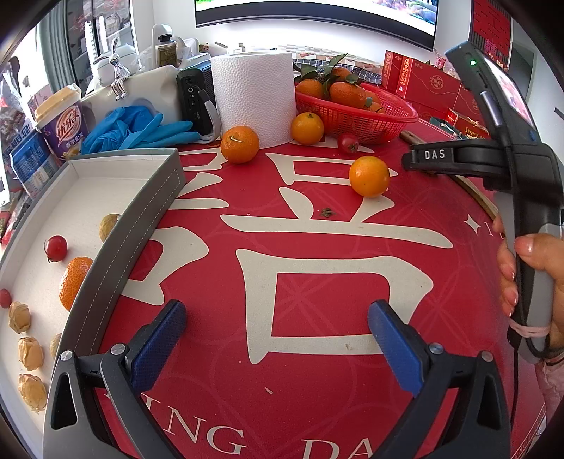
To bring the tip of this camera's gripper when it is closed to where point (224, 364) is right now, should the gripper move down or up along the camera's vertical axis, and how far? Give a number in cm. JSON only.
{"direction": "down", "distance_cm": 2.8}

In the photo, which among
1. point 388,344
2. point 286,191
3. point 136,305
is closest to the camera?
point 388,344

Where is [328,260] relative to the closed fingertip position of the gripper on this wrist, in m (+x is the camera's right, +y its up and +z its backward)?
(0.032, 0.023, -0.002)

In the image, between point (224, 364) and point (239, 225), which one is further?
point (239, 225)

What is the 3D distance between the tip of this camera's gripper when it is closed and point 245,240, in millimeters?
42

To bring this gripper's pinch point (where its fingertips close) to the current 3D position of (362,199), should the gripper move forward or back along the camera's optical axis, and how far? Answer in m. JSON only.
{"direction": "forward", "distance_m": 0.035}

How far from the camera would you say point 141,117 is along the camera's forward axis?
0.190m

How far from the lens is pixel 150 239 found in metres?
0.142

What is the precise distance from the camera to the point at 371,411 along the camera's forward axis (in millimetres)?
78

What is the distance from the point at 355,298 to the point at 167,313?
10.1cm

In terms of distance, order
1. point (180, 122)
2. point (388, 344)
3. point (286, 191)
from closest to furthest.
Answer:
point (388, 344), point (286, 191), point (180, 122)

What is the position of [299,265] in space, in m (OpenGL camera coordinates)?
(0.013, -0.015, -0.131)

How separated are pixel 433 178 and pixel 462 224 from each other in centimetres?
6.7

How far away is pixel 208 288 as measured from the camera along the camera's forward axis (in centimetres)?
12.1

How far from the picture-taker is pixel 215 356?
0.098 meters

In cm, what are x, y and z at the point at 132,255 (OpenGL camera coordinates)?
(-9.8, -1.0, -12.4)

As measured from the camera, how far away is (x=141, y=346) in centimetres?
6.5

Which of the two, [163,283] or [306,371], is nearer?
[306,371]

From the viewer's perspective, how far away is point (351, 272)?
0.418ft

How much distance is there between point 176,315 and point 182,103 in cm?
22.7

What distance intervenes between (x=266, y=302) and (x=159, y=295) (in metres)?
0.067

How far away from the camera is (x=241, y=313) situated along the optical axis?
0.113 meters

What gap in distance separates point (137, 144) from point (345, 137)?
0.219 metres

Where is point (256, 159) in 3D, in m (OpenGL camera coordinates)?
(-0.020, 0.077, -0.196)

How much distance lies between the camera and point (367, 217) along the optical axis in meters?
0.154

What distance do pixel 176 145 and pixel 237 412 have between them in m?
0.265

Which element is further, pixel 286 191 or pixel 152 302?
pixel 286 191
